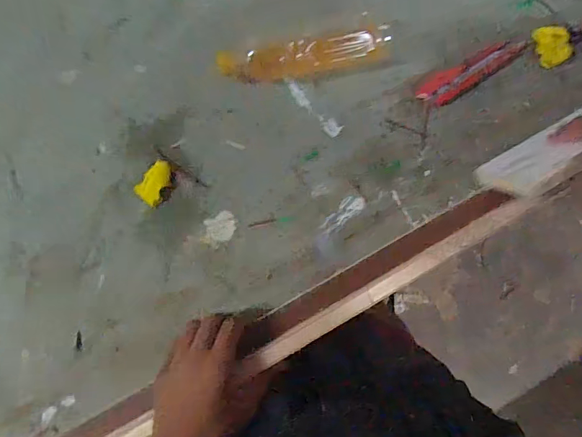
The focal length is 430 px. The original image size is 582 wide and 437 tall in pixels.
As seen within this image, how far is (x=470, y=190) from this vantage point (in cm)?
50.5

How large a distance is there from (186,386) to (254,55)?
352 millimetres

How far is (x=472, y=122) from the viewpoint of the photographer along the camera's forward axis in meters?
0.526

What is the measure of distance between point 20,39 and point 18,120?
0.298ft

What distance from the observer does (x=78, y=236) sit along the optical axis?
499 mm

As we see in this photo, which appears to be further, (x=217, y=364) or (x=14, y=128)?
(x=14, y=128)

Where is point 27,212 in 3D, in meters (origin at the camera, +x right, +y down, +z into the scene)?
(-0.299, -0.007, 0.504)

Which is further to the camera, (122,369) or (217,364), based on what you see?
(122,369)

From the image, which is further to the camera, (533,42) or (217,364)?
(533,42)

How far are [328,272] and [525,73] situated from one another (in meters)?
0.357

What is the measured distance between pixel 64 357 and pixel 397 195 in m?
0.416

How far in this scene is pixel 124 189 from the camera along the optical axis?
0.498 metres

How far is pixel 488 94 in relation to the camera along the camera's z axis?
527 mm

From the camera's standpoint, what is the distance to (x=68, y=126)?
50.5cm

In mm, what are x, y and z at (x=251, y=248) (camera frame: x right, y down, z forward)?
(-45, 35, 498)

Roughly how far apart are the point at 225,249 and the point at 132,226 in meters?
0.106

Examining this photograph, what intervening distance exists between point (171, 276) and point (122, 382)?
12.5cm

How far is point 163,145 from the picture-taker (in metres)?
0.503

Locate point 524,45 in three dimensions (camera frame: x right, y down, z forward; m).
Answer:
(0.290, -0.216, 0.517)

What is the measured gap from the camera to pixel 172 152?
50.2 cm

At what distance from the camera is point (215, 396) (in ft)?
1.268
